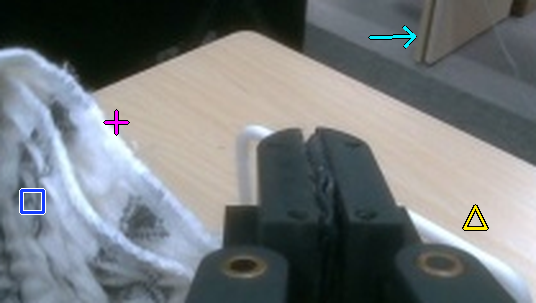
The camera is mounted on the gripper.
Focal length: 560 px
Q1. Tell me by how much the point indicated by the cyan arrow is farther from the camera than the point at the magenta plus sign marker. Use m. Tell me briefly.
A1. by 1.454 m

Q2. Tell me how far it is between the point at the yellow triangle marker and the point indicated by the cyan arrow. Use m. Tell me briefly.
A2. Somewhere around 1.670 m.

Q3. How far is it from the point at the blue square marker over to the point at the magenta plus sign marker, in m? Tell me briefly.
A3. ~0.504 m

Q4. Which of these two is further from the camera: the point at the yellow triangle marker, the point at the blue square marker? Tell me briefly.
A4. the point at the yellow triangle marker

